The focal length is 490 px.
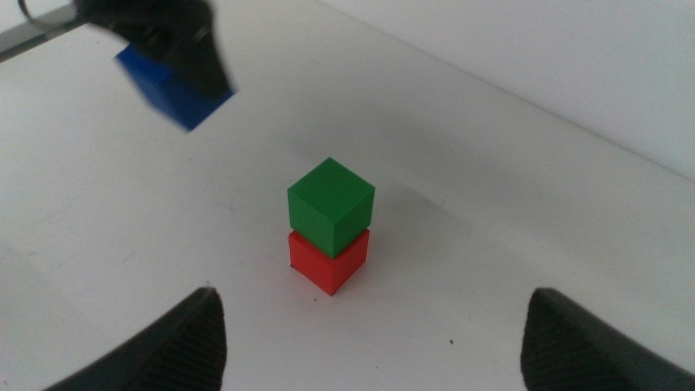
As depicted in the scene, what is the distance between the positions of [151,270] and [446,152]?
0.331m

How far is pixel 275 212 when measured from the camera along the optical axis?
1.607ft

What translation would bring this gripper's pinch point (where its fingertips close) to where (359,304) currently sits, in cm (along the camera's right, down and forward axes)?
(0.4, 6.6, 31.6)

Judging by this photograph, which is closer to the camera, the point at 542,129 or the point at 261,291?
the point at 261,291

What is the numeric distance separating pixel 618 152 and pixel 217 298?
0.576 m

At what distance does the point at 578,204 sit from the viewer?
0.521m

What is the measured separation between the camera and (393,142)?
56.1cm

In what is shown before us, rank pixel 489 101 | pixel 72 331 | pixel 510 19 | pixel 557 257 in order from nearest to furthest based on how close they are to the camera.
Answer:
pixel 72 331 < pixel 557 257 < pixel 510 19 < pixel 489 101

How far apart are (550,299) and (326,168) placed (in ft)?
0.943

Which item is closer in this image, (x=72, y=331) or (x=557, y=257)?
(x=72, y=331)

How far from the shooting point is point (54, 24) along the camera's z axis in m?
0.696

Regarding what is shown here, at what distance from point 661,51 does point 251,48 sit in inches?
18.44

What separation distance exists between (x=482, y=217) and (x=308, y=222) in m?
0.207

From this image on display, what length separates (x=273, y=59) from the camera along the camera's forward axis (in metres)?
0.641

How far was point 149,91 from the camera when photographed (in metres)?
0.321

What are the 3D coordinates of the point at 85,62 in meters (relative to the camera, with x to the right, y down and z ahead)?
(-0.326, -0.164, 0.613)

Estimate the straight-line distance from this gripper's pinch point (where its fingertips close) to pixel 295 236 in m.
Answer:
0.297

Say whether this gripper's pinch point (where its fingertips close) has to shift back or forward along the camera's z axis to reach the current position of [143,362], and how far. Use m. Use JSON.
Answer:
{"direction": "back", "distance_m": 0.037}

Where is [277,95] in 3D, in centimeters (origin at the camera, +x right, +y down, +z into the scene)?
(-8.6, -12.1, 59.8)

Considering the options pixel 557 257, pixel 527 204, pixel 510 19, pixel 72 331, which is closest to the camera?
pixel 72 331

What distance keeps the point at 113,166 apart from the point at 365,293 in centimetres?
29.5

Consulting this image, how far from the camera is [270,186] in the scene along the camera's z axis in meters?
0.510

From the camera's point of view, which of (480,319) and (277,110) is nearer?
(480,319)

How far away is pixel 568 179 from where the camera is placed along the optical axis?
542mm

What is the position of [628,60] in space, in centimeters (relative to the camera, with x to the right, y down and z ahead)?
(28.5, -13.6, 50.2)

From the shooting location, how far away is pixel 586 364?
3.55 inches

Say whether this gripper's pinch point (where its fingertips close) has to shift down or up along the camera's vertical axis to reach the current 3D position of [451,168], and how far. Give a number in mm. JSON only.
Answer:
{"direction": "up", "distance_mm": 60}
